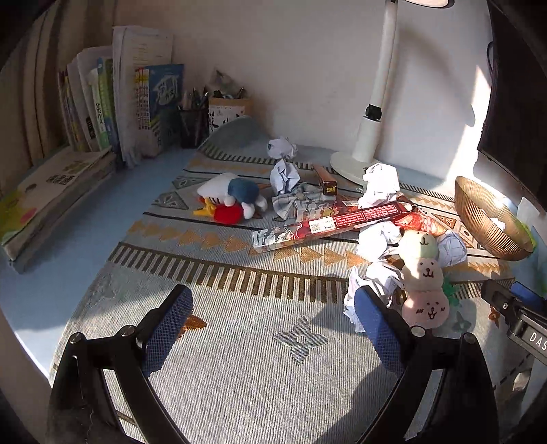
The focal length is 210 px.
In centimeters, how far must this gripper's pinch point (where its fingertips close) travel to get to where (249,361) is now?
6.8

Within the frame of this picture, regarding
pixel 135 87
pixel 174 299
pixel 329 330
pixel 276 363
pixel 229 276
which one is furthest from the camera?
pixel 135 87

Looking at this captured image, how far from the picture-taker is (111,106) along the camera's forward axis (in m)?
0.257

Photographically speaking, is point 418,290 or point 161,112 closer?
point 418,290

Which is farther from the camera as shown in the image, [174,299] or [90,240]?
[90,240]

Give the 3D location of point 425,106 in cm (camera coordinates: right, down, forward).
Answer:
(39.0, -30.9, 35.8)

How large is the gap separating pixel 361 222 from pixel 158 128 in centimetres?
44.1

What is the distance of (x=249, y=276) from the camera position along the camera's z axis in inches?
7.71

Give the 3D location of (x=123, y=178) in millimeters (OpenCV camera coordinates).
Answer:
(-285, -95, 324)

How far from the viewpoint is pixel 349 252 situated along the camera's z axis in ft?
0.757

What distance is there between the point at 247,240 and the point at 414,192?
383 mm

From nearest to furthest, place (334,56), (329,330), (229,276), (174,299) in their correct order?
(174,299)
(329,330)
(229,276)
(334,56)

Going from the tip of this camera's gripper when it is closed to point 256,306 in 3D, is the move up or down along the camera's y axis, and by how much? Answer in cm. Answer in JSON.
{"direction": "down", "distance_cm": 3.3}

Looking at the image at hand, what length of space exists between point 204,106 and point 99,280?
0.406 metres

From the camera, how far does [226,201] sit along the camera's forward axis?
24.2cm

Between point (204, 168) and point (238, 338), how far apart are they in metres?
0.304

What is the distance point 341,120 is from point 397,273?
0.415 metres

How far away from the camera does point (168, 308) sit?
8.2 centimetres

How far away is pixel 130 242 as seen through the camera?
0.209m

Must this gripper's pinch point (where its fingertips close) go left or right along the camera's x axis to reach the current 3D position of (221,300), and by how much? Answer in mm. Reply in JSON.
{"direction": "left", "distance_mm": 44}

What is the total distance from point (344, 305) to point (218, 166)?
0.316 metres

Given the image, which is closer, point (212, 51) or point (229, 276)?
point (229, 276)

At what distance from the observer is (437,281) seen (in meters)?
0.155

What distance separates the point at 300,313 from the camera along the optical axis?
171 millimetres

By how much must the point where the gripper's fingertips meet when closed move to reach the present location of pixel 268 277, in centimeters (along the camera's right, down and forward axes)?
(-0.2, 1.2, 6.7)

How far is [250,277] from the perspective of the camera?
0.640 feet

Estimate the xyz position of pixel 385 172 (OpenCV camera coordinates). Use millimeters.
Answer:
(113, -55, 182)
